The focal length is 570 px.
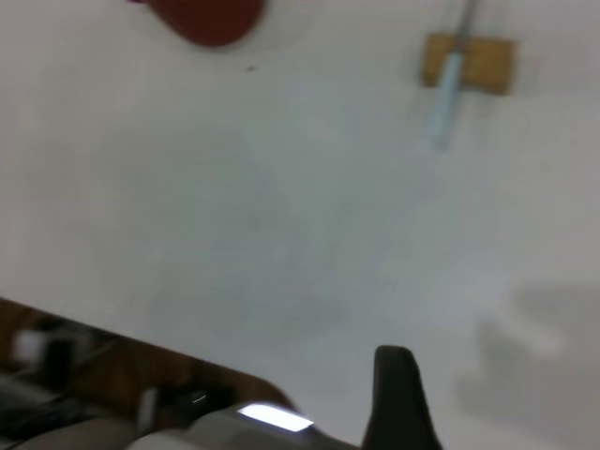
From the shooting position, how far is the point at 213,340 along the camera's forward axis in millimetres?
457

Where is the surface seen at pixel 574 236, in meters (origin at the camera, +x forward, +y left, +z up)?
(0.388, -0.188, -0.005)

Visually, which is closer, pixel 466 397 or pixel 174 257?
pixel 466 397

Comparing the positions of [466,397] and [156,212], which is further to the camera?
[156,212]

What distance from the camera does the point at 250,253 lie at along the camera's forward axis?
45.8 cm

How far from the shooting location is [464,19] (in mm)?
437

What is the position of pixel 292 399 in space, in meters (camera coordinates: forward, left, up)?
(0.430, 0.002, -0.128)

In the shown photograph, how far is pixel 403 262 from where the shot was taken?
420 mm

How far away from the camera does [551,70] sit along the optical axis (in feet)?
1.352

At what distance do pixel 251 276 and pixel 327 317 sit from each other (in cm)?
7.0

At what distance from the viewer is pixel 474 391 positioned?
1.286 ft

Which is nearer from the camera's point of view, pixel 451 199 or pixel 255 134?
pixel 451 199

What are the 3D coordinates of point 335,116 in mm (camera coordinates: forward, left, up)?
(454, -32, 90)

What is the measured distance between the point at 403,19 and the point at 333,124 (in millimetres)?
98

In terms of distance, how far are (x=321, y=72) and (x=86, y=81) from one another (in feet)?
0.738

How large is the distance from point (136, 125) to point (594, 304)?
389 mm

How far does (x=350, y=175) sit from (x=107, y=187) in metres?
0.219

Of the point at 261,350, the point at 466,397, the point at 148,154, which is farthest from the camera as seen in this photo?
the point at 148,154

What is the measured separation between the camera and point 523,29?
0.423 meters

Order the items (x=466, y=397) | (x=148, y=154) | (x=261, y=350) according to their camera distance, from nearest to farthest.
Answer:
(x=466, y=397) < (x=261, y=350) < (x=148, y=154)

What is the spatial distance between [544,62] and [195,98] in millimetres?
278

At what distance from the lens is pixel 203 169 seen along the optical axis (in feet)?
1.581

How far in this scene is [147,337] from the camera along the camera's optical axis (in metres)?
0.475
